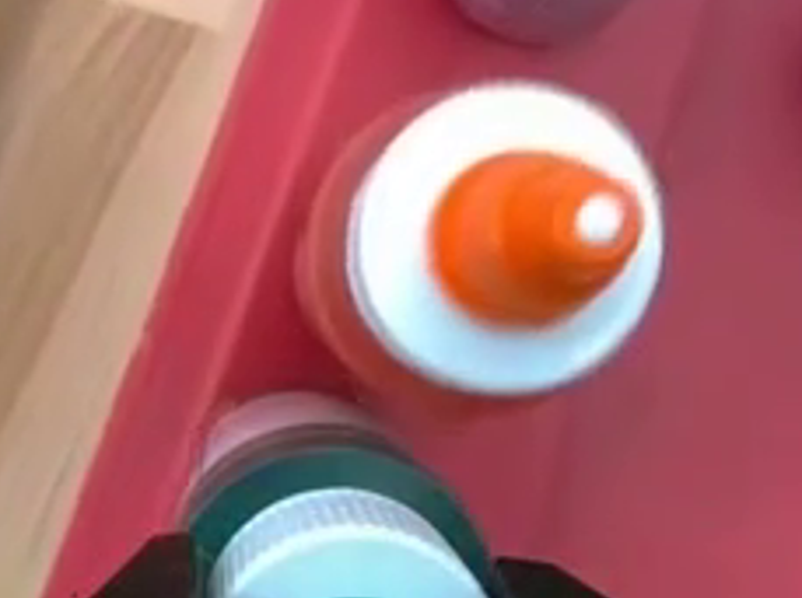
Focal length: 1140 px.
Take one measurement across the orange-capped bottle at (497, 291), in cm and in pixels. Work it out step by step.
Real size: about 2.8 cm
Edge pixels: (423, 105), (539, 394)
Size in pixels = sqrt((539 - 423)^2 + (394 - 105)^2) = 311 px
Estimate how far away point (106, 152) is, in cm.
19.6
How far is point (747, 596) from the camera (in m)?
0.200
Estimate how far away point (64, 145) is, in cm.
19.6
